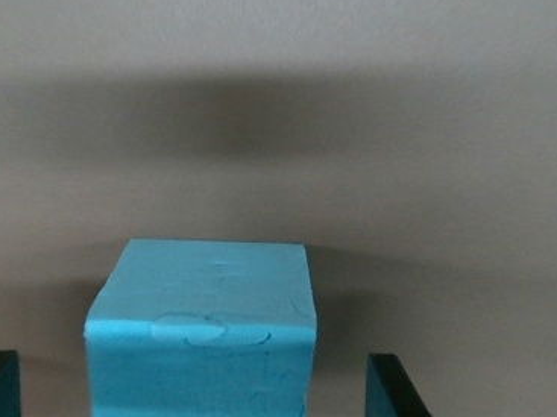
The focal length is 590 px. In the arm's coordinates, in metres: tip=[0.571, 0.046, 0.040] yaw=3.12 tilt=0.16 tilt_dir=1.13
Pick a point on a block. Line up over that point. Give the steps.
Block: at (199, 326)
Going straight down, the gripper lands at: (195, 366)
Error right in the image: about 0.003 m
Error up in the image: about 0.017 m
Image right, in the arm's axes = (cos(yaw), sin(yaw)) = (cos(3.12), sin(3.12)) = (-1.000, 0.022)
Image up, in the arm's axes = (-sin(yaw), cos(yaw)) = (-0.022, -1.000)
Move = error right * image right + error up * image up = 0.003 * (-1.000, 0.022) + 0.017 * (-0.022, -1.000) = (-0.003, -0.017) m
New position = tip + move = (0.571, 0.046) + (-0.003, -0.017) = (0.568, 0.029) m
Length of the move = sqrt((-0.003)^2 + (-0.017)^2) = 0.017 m
Lined up before moving (within 0.02 m)? 0.017 < 0.02, so yes
